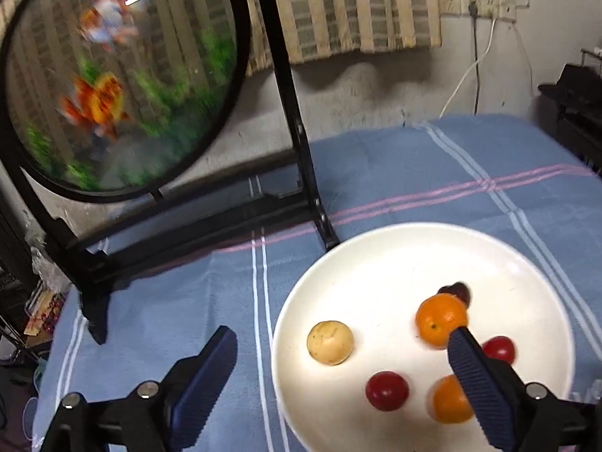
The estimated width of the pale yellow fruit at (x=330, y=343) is 3.9 cm.
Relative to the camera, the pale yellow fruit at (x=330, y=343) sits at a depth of 23.1 cm.
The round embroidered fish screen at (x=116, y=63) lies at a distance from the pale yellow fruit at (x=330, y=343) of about 32.1 cm.
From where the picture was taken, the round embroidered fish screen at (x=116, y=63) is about 18.1 cm away.
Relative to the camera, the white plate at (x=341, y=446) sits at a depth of 18.6 cm.
